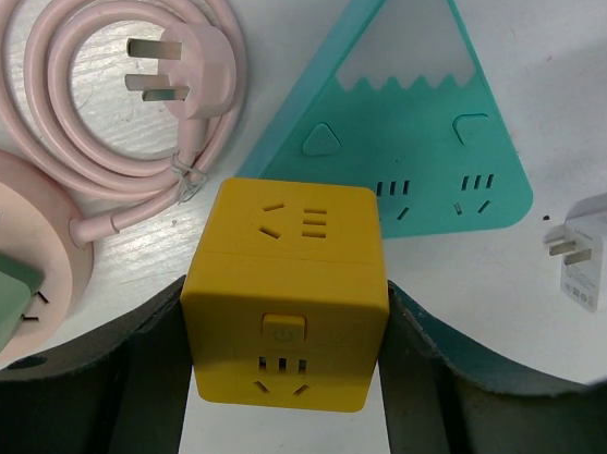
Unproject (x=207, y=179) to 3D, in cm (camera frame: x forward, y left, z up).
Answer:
(21.4, 4.8, 2.4)

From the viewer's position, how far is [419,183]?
195mm

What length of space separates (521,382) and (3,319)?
178 millimetres

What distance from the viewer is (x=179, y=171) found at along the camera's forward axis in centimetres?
19.1

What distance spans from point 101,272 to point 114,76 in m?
0.100

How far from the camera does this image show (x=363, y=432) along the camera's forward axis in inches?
11.68

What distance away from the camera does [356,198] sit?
0.151 meters

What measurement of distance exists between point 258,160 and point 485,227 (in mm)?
119

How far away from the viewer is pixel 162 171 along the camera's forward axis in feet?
0.647

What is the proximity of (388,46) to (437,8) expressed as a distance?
0.021 meters

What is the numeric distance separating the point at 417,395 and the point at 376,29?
0.127 m

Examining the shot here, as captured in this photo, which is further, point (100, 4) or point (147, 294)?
point (147, 294)

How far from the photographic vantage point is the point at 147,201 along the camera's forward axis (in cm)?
20.3

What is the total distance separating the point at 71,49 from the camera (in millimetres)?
181

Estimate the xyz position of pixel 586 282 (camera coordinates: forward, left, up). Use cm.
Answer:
(24.8, -16.8, -3.3)

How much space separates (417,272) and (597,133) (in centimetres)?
12.7

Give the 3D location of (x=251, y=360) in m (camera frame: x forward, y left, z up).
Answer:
(0.132, 0.016, -0.042)

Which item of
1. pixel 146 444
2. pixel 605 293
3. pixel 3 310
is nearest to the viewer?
pixel 146 444

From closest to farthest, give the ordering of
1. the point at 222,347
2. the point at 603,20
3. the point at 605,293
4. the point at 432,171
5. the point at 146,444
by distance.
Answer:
1. the point at 146,444
2. the point at 222,347
3. the point at 432,171
4. the point at 603,20
5. the point at 605,293

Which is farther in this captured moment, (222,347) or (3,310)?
(3,310)

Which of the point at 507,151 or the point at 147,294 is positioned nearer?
the point at 507,151

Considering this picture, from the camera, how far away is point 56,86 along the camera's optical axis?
0.184m

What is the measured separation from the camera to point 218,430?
27.7 cm
